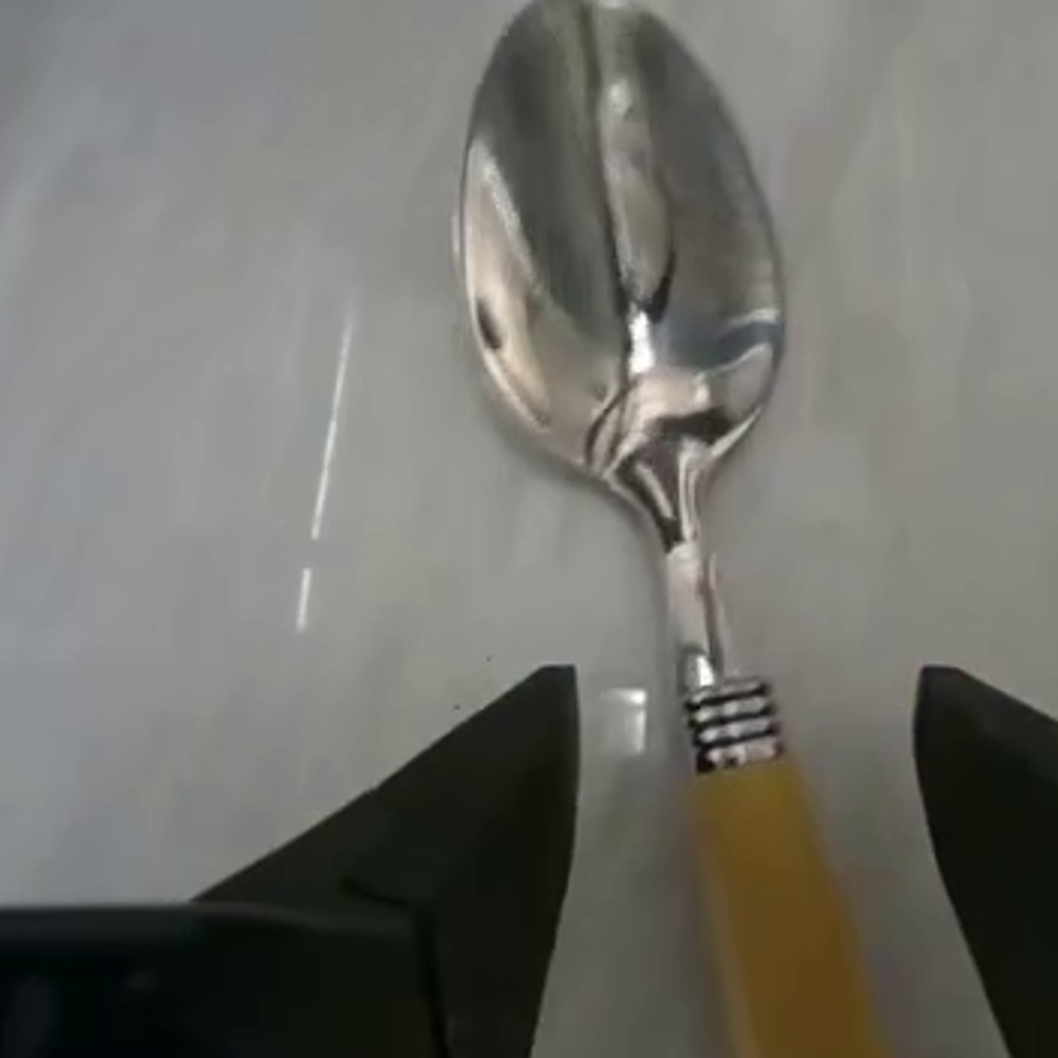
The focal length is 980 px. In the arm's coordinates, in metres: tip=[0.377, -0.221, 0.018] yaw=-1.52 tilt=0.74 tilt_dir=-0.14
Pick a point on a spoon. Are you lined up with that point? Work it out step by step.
Spoon: pixel (614, 226)
Spot straight below the gripper: (730, 724)
Error right in the picture ≈ -0.015 m
Error up in the picture ≈ 0.071 m
Picture right, in the arm's axes = (cos(yaw), sin(yaw)) = (cos(-1.52), sin(-1.52)) = (0.051, -0.999)
Picture up, in the arm's axes = (-sin(yaw), cos(yaw)) = (0.999, 0.051)
Move = error right * picture right + error up * picture up = -0.015 * (0.051, -0.999) + 0.071 * (0.999, 0.051) = (0.070, 0.019) m
Target = tip + move = (0.377, -0.221) + (0.070, 0.019) = (0.447, -0.202) m
Distance to move = sqrt(0.070^2 + 0.019^2) = 0.073 m
Lined up (within 0.02 m)? 0.073 >= 0.02, so no
